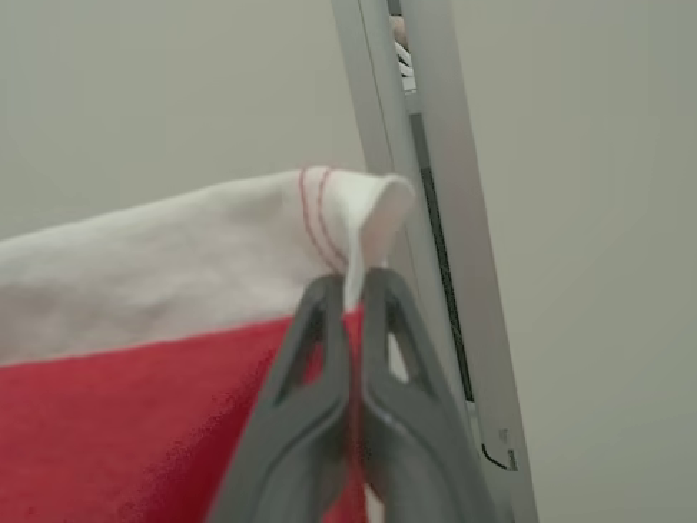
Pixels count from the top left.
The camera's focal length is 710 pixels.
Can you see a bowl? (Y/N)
N
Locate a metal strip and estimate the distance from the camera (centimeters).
(x=377, y=17), 47.7 cm
